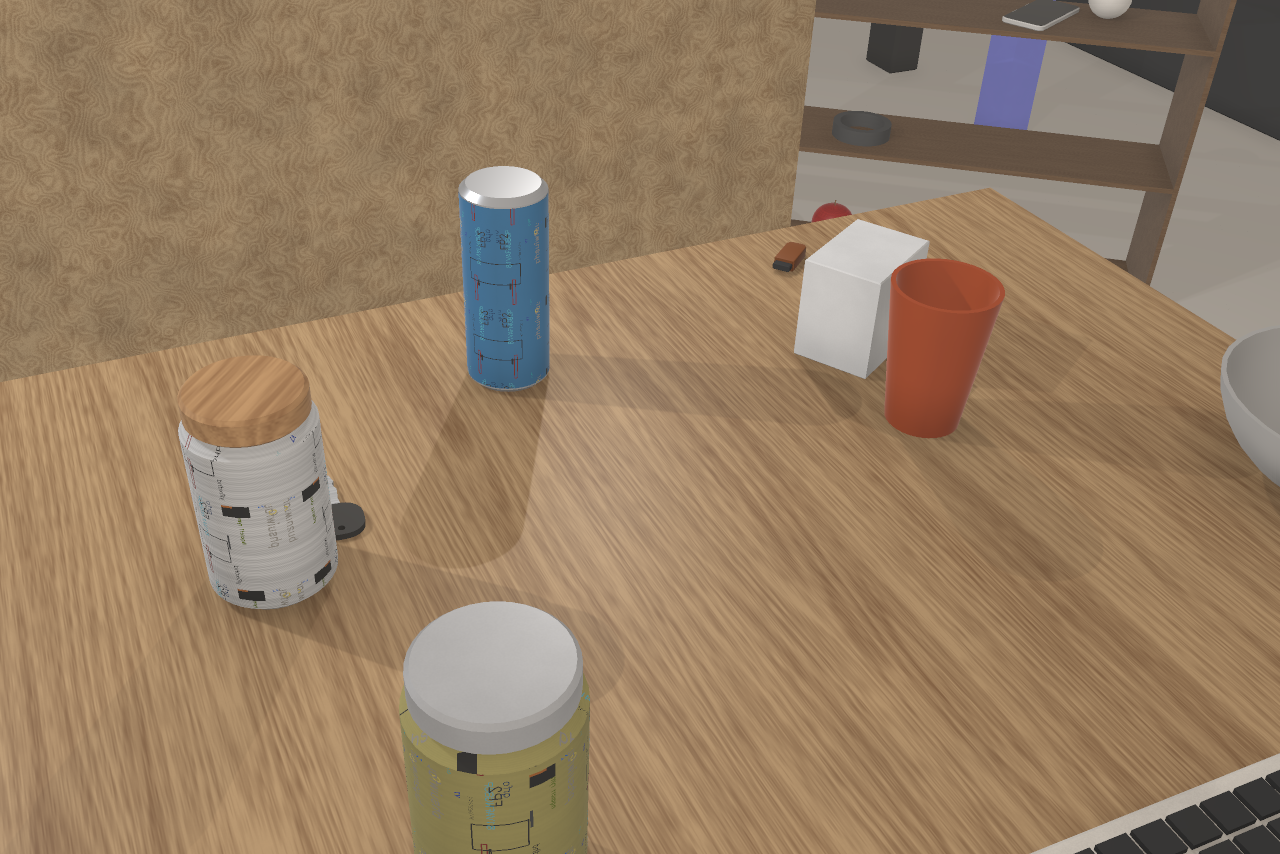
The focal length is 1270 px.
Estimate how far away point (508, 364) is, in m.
0.791
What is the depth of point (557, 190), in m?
1.266
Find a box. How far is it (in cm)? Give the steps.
Pixel: (852, 296)
Edge pixels: (827, 364), (878, 225)
Apparent size = sqrt((878 - 827)^2 + (364 - 225)^2) = 148 px
Actual size ≈ 10.1 cm
Distance = focal length * actual size / apparent size = 1270 * 10.1 / 148 = 86.7 cm
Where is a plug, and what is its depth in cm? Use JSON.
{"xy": [789, 257], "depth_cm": 95.2}
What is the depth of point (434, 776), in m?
0.435
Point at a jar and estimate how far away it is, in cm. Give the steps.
Pixel: (258, 480)
Edge pixels: (235, 357), (285, 606)
Apparent size = sqrt((285 - 235)^2 + (606 - 357)^2) = 254 px
Actual size ≈ 12.5 cm
Distance = focal length * actual size / apparent size = 1270 * 12.5 / 254 = 62.5 cm
